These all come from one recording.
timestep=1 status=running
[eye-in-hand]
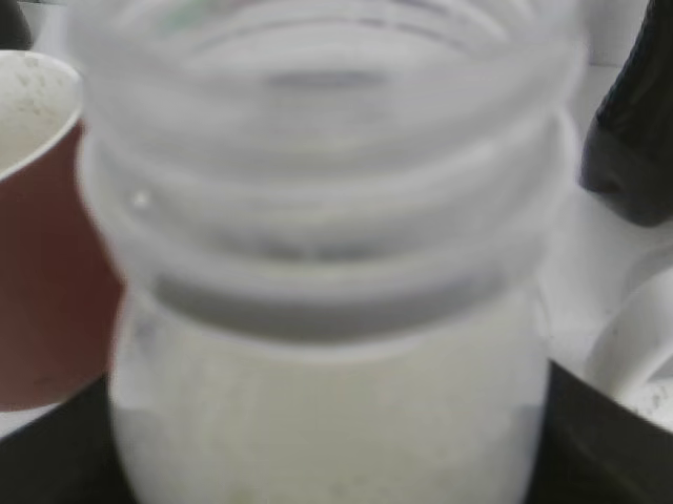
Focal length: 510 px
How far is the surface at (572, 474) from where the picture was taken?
0.072 m
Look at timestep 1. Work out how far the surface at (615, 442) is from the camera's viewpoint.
0.070 m
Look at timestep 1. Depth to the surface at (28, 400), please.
0.149 m
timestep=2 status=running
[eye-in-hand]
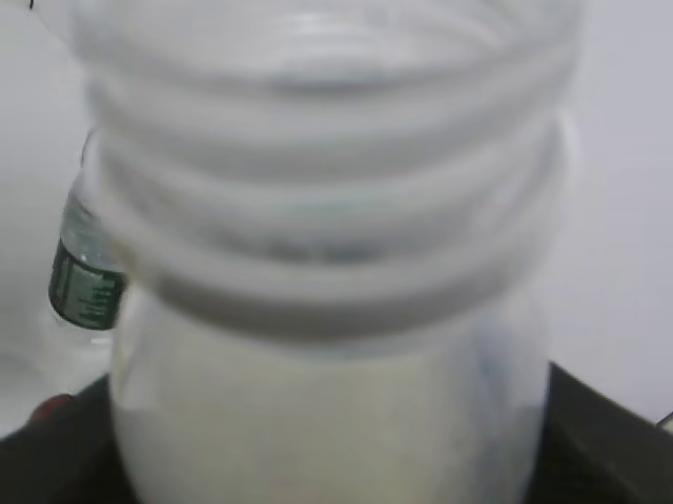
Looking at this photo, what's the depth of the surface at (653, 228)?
0.309 m
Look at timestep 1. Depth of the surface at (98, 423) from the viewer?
0.075 m
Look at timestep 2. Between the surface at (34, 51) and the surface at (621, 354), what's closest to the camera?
the surface at (621, 354)
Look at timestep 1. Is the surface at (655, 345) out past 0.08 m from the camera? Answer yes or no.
yes
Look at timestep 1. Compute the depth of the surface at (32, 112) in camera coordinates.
0.167 m
